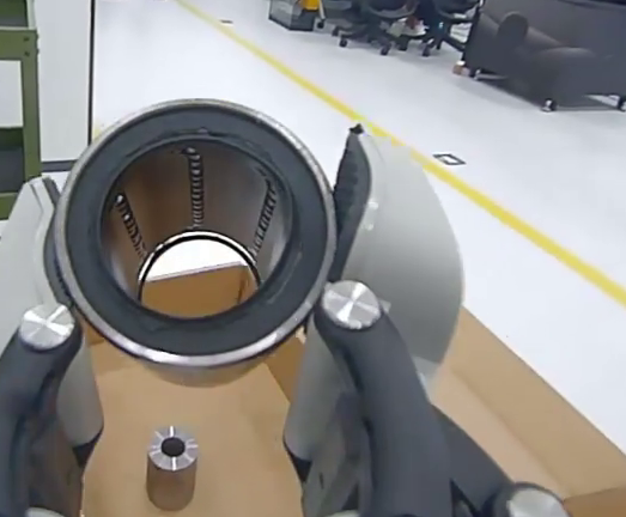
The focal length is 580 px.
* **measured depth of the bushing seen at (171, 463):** 1.4 feet
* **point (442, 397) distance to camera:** 1.9 feet
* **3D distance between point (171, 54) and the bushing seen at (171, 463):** 10.0 feet
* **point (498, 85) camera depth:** 11.4 feet
